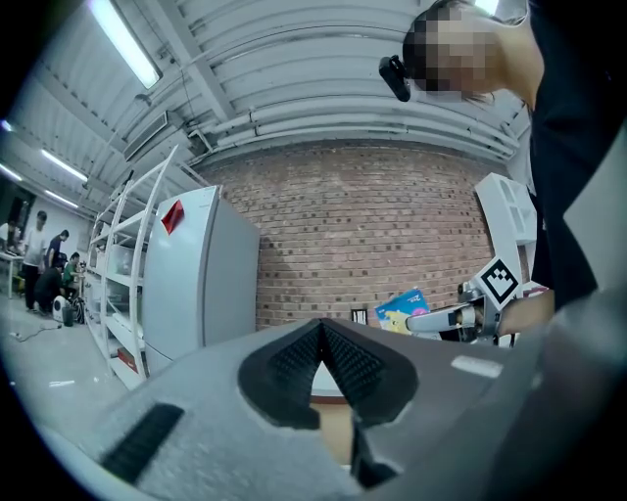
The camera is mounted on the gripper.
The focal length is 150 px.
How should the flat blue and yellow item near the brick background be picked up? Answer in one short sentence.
Grip it gently by one edge so that it doesn't bend or crease.
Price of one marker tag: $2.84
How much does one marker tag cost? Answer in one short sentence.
One marker tag costs $2.84.
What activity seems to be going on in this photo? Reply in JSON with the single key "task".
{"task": "a person appears to be working with hand-held or robotic gripper equipment at a work surface"}
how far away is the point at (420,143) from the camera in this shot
about 49.7 inches
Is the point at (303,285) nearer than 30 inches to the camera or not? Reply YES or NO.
NO
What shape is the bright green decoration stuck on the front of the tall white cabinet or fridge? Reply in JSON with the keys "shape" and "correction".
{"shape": "diamond", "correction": "the decoration is red, not green"}
